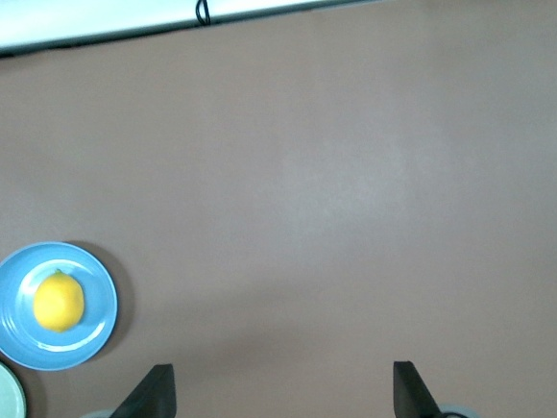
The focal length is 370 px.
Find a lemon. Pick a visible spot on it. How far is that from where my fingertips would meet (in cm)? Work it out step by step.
Where the fingertips would meet: at (285, 367), depth ≈ 16.4 cm
Lemon: at (58, 301), depth ≈ 53.9 cm
Ahead = object depth - fingertip depth = 53.9 - 16.4 = 37.5 cm
Right of the fingertips ≈ -35.7 cm
Down from the fingertips ≈ 4.1 cm
Total distance = √(ahead² + right² + down²) = √(37.5² + (-35.7)² + 4.1²) = 51.9 cm
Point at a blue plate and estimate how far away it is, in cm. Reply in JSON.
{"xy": [97, 331], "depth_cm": 58.5}
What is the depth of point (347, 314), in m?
0.61
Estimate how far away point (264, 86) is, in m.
0.61
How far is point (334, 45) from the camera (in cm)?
61.3
